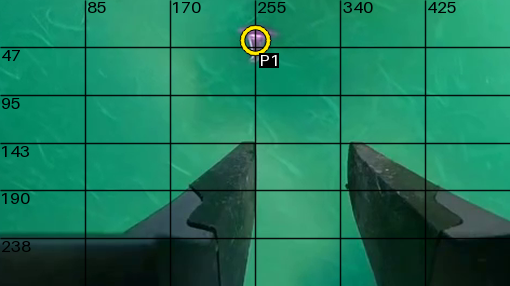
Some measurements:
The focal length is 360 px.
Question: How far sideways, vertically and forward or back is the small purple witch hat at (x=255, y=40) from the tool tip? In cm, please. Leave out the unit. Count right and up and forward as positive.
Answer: [-3, 1, 13]

